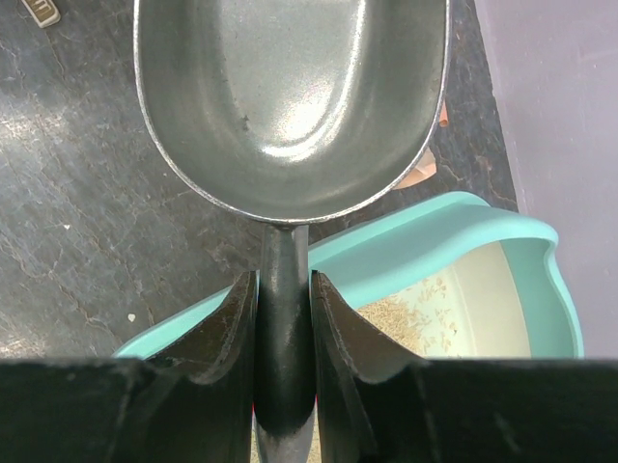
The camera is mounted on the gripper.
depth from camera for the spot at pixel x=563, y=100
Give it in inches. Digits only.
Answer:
21.8
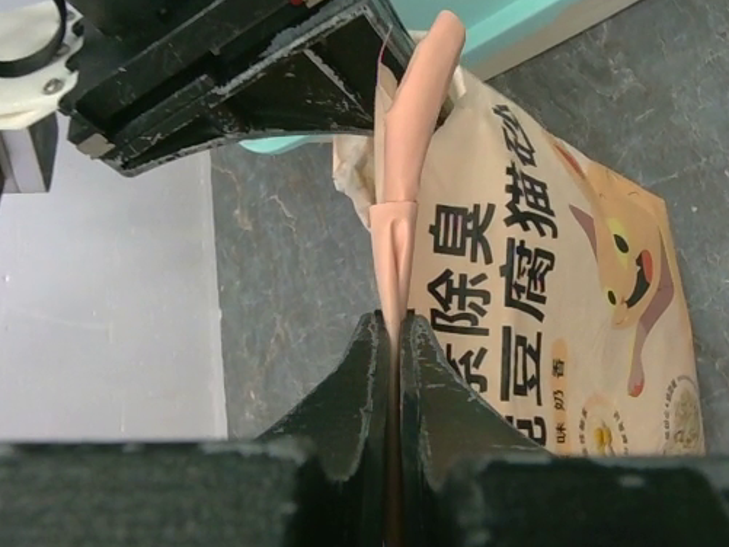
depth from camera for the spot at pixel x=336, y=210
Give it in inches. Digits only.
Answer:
21.9
